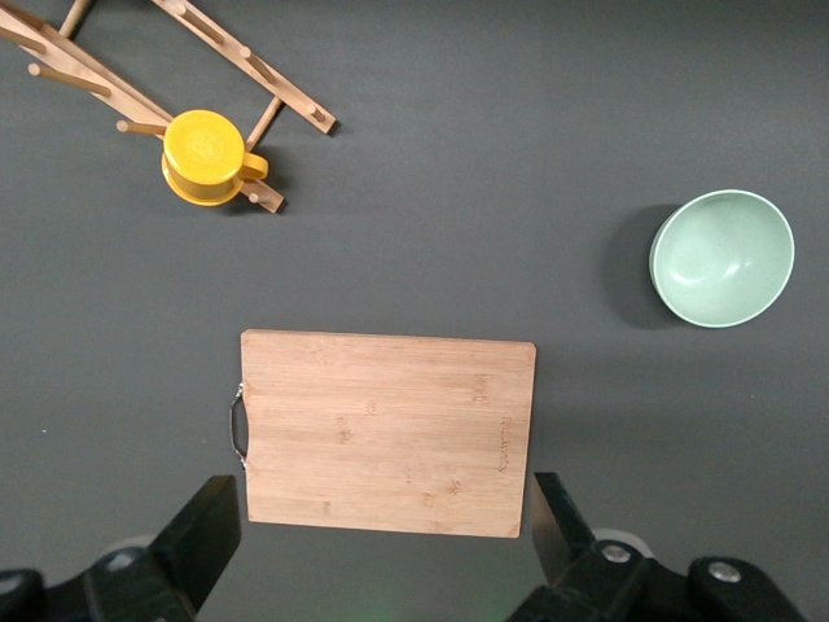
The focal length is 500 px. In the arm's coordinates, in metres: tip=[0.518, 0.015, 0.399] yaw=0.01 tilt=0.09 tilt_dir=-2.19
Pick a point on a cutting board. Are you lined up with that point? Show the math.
Cutting board: pixel (378, 433)
Where the gripper would land: (429, 312)
Gap right in the image ≈ -0.059 m
Gap up in the image ≈ -0.138 m
Image right, in the arm's axes = (cos(yaw), sin(yaw)) = (cos(0.01), sin(0.01)) = (1.000, 0.010)
Image up, in the arm's axes = (-sin(yaw), cos(yaw)) = (-0.010, 1.000)
Move = gap right × image right + gap up × image up = -0.059 × (1.000, 0.010) + (-0.138) × (-0.010, 1.000) = (-0.058, -0.139) m
Target = tip + move = (0.518, 0.015) + (-0.058, -0.139) = (0.460, -0.124) m
Distance to move = √((-0.058)² + (-0.139)²) = 0.151 m
Lined up (within 0.02 m)? 0.151 ≥ 0.02, so no
